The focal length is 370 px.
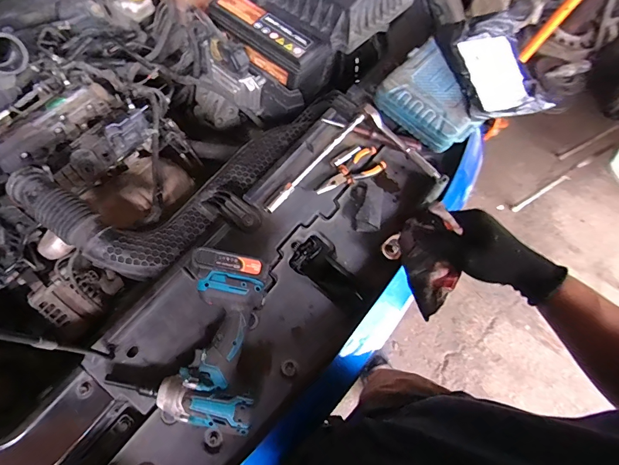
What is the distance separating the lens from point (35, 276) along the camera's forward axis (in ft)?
2.186

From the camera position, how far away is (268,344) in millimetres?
562

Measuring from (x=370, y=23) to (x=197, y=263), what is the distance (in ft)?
1.957

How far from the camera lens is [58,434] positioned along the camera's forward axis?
456 mm

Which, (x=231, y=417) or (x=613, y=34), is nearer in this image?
(x=231, y=417)

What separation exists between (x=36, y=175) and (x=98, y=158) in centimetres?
15.5

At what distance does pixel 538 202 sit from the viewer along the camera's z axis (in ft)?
6.147

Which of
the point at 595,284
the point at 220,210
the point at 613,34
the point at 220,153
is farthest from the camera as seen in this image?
the point at 613,34

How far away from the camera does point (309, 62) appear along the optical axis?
752mm

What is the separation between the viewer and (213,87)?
0.897 meters

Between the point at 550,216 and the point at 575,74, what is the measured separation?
722mm

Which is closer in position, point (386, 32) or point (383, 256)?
point (383, 256)

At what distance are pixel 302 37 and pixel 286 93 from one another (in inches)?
4.45

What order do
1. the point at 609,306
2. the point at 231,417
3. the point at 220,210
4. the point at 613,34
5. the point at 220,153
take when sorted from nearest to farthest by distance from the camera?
the point at 609,306
the point at 231,417
the point at 220,210
the point at 220,153
the point at 613,34

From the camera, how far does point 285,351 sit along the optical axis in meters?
0.563

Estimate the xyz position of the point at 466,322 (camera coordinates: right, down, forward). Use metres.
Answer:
(0.590, 0.345, 1.480)

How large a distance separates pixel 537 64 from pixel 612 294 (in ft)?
3.987

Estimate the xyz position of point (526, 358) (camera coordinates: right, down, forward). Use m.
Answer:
(0.789, 0.464, 1.451)

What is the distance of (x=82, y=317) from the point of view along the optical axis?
0.664 metres

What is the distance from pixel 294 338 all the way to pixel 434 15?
77.3cm

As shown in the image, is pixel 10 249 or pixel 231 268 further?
pixel 10 249

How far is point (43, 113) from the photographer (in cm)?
72.1

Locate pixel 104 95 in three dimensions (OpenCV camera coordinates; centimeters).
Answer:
(-46.7, -31.1, 78.5)
